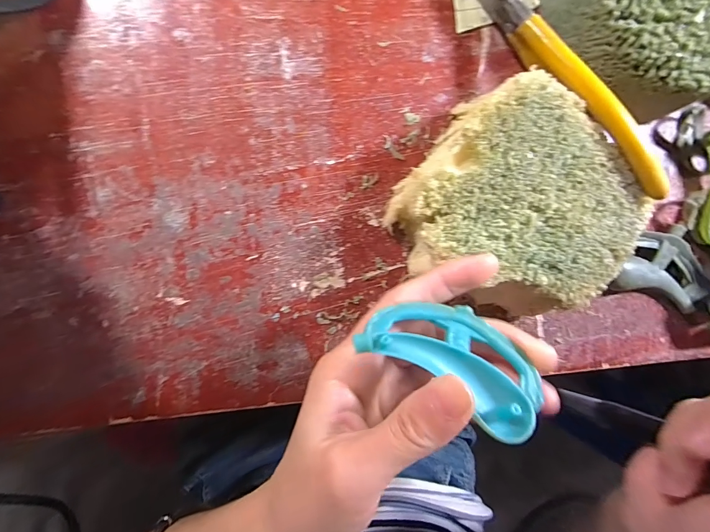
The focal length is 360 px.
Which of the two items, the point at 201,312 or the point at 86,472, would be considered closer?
the point at 201,312

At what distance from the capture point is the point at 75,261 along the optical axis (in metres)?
0.18

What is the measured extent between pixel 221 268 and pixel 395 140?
114mm

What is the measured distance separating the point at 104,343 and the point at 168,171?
9.2 centimetres

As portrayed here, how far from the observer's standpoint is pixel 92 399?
0.608ft

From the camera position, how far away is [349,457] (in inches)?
4.87

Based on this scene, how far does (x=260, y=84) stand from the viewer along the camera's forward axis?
0.18m

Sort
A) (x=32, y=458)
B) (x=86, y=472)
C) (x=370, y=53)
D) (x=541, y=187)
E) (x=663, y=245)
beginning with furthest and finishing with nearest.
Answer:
(x=86, y=472) → (x=32, y=458) → (x=663, y=245) → (x=370, y=53) → (x=541, y=187)

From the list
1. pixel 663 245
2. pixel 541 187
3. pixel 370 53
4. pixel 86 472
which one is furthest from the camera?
pixel 86 472

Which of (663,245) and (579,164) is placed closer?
(579,164)

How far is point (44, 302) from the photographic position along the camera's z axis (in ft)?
0.58

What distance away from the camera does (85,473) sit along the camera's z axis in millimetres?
956

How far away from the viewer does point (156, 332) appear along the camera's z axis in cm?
18.6

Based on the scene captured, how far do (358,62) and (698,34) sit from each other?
0.506 ft

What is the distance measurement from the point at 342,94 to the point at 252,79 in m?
0.05

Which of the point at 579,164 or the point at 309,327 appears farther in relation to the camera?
the point at 309,327

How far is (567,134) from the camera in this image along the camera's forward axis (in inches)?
6.37

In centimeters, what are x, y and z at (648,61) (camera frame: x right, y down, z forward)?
(13.4, -9.4, 16.6)

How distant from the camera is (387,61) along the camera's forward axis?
18.9cm

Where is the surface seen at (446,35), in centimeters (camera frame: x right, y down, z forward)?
(4.9, -12.3, 19.2)

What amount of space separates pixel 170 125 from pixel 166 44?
3.8cm

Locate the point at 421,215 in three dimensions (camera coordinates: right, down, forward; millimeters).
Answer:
(29, -22, 160)

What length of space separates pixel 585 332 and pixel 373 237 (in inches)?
5.64
